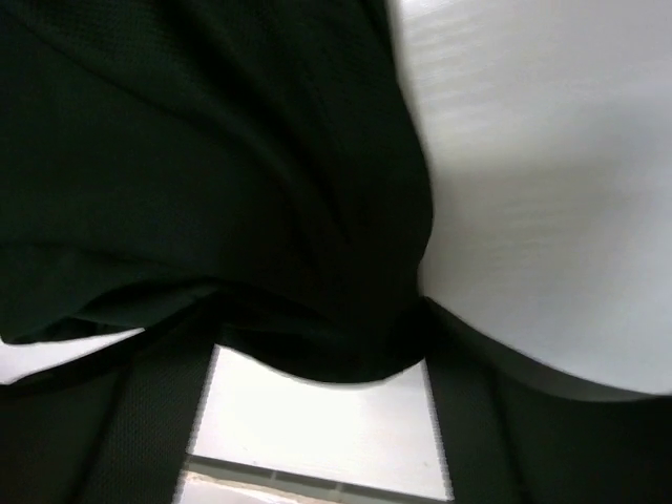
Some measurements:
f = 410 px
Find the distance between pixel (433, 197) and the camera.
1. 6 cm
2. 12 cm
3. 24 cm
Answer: 2.
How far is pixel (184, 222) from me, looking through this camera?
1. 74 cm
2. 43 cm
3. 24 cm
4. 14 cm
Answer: 4.
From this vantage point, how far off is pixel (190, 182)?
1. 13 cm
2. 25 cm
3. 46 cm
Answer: 1.
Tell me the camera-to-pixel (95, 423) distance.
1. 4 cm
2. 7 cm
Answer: 2.
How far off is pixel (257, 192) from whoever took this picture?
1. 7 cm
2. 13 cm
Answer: 2.
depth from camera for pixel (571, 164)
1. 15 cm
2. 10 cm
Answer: 2.
